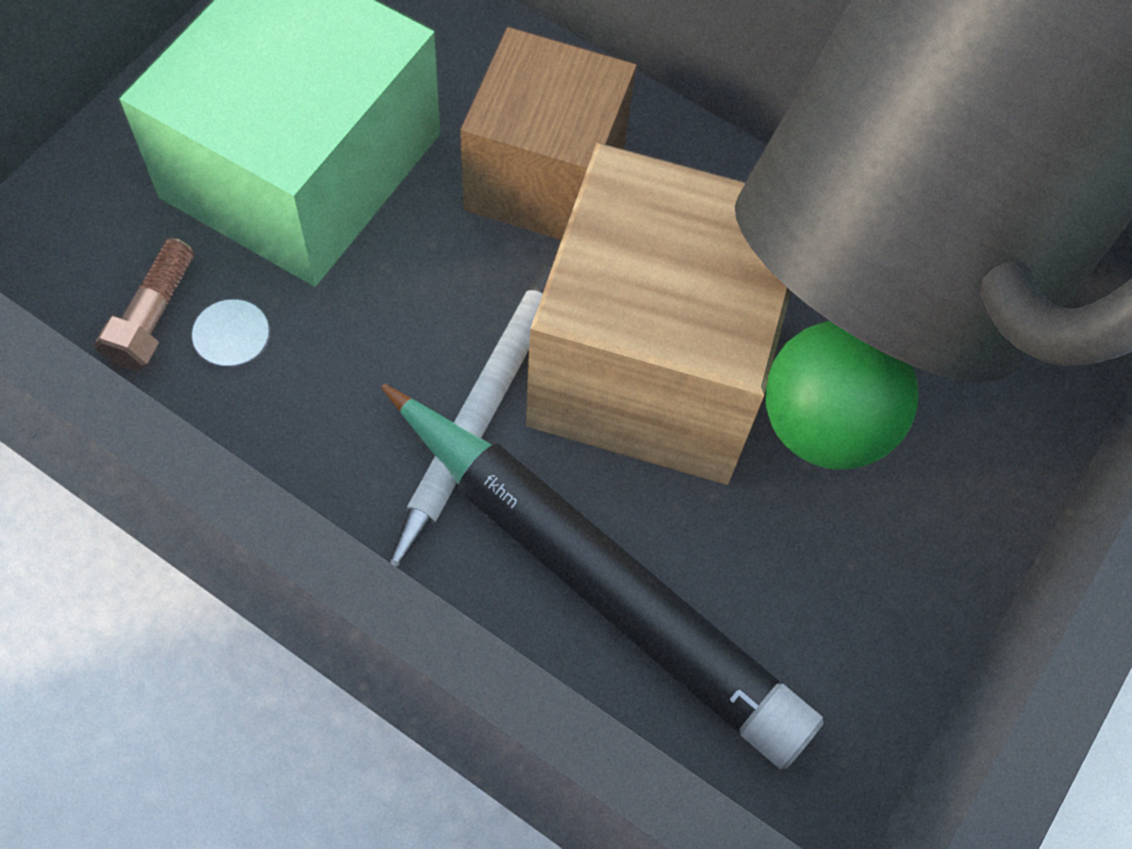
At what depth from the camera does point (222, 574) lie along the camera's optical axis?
0.920 feet

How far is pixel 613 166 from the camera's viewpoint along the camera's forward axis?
30.5 centimetres

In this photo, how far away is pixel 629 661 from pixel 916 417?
0.321 ft

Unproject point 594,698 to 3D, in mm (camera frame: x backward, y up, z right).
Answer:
(-305, -62, 7)

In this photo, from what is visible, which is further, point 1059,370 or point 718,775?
point 1059,370

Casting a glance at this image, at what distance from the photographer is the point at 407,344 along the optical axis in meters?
0.341

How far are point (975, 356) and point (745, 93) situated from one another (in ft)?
0.434

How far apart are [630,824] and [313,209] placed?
0.557ft

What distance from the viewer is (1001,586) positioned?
12.64 inches

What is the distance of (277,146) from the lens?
31.6cm

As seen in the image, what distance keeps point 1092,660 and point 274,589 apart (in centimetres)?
15.1

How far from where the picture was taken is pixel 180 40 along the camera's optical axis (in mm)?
328

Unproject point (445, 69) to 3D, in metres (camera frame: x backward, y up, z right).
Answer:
(-0.379, 0.100, -0.034)

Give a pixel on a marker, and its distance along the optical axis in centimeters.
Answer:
(620, 588), 30.1 centimeters

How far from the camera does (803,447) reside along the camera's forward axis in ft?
0.913

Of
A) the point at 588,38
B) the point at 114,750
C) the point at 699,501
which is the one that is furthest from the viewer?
the point at 588,38

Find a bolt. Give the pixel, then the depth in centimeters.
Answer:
[144, 309], 33.1 centimeters

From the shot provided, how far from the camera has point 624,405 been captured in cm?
30.6

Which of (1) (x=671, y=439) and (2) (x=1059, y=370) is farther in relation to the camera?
(2) (x=1059, y=370)
